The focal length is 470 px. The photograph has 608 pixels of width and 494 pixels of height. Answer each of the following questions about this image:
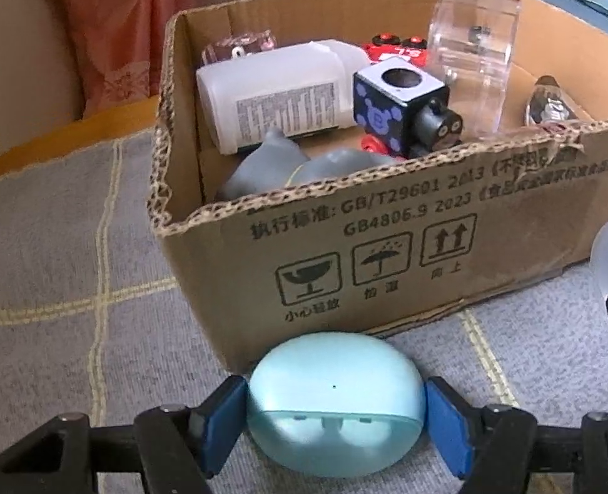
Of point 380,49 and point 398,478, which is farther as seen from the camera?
point 380,49

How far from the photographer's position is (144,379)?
17.3 centimetres

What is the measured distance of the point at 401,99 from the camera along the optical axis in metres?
0.18

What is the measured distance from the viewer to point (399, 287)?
160 millimetres

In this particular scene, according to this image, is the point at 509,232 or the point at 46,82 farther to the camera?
the point at 46,82

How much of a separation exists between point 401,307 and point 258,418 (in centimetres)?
6.9

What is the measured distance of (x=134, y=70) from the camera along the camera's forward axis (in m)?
0.72

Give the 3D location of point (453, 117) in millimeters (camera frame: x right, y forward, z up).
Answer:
(61, 181, 54)

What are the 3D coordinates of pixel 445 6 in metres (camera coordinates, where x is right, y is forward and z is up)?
(0.067, 0.200, 0.119)

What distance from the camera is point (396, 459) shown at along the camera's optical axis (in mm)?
130

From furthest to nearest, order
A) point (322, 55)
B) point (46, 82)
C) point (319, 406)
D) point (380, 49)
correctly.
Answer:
point (46, 82) > point (380, 49) > point (322, 55) > point (319, 406)

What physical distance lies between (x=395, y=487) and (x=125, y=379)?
112 millimetres

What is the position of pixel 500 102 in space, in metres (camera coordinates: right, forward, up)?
(0.098, 0.213, 0.074)

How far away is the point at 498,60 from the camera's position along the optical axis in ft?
0.67

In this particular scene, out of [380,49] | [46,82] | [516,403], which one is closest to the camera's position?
[516,403]

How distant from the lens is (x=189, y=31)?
0.30m

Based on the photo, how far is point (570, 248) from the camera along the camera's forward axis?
17.4 cm

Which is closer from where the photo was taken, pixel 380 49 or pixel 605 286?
pixel 605 286

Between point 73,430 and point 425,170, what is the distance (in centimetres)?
11.0

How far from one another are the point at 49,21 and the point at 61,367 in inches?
28.37

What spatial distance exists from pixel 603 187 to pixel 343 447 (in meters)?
0.14

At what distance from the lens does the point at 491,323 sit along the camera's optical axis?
177 millimetres

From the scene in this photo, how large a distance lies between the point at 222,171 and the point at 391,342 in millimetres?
121
